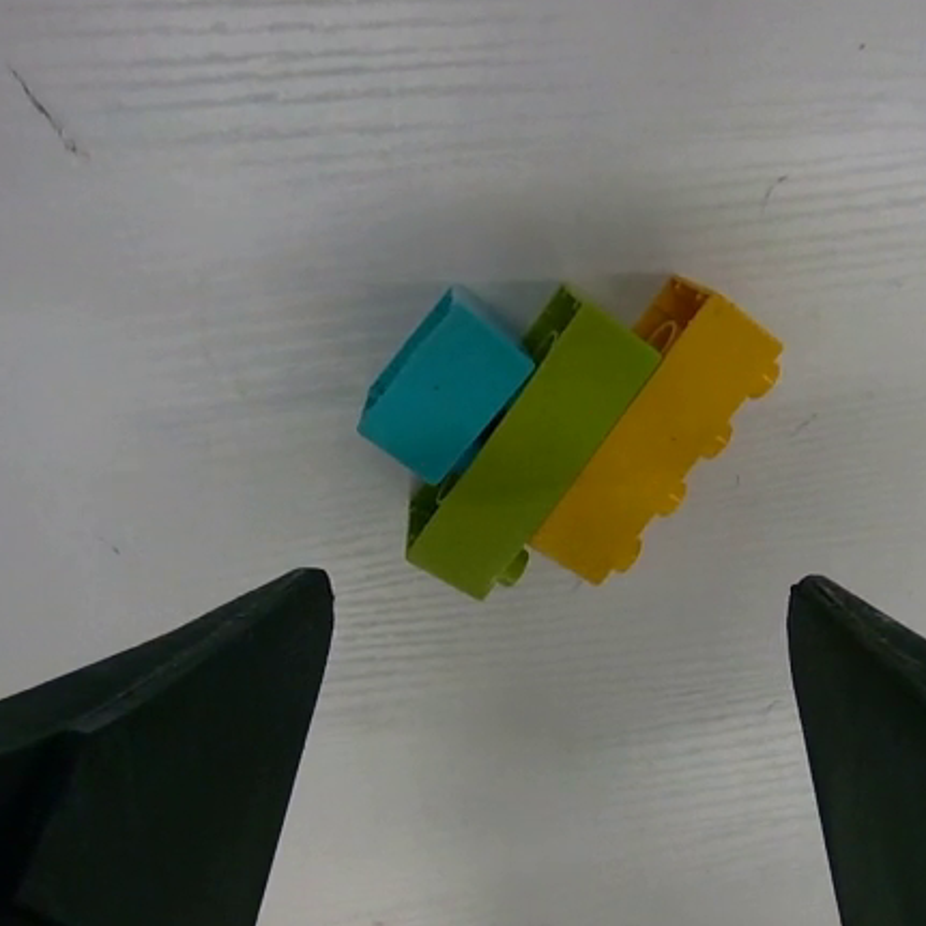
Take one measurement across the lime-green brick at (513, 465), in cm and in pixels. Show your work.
True size ≈ 6.3 cm
Edges: (439, 577), (611, 318)
Apparent size = √((611 - 439)² + (577 - 318)²) = 311 px
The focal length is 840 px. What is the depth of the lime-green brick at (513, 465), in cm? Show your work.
Distance from the camera = focal length · true size / apparent size = 840 · 6.3 / 311 = 17.0 cm
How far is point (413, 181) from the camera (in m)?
0.174
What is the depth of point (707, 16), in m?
0.172
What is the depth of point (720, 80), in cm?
17.7
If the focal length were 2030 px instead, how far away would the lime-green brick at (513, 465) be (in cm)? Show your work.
Distance from the camera = focal length · true size / apparent size = 2030 · 6.3 / 311 = 41.1 cm
